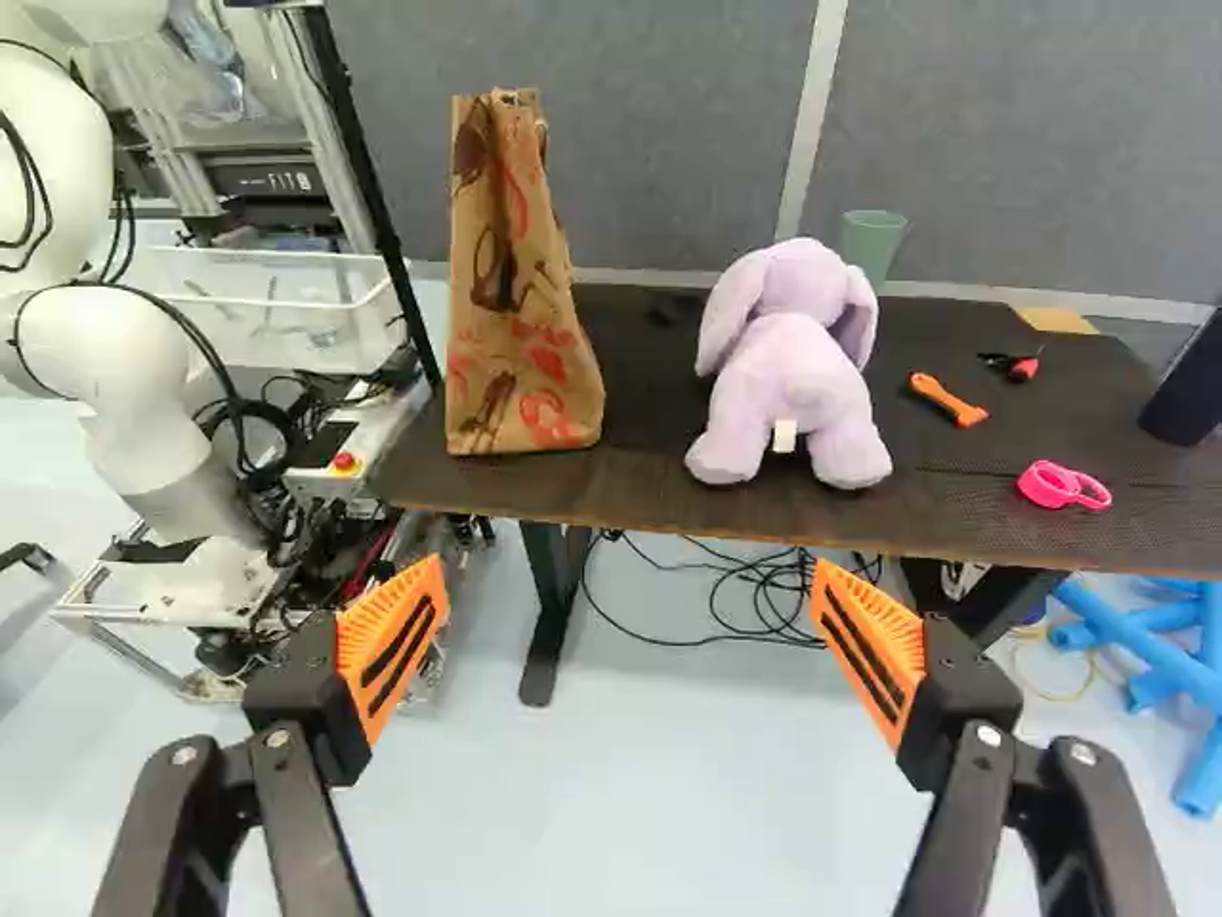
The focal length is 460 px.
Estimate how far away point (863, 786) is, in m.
0.808
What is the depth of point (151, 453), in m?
0.521
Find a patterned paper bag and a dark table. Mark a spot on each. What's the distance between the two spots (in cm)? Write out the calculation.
Patterned paper bag: pixel (520, 344), depth ≈ 46.2 cm
Dark table: pixel (669, 501), depth ≈ 48.4 cm
Gap across the image ≈ 22.2 cm
Depth gap = 48.4 - 46.2 = 2.2 cm
Straight-line distance = sqrt(gap across the image^2 + depth gap^2) = sqrt(22.2^2 + 2.2^2) = 22.3 cm
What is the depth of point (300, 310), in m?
0.654
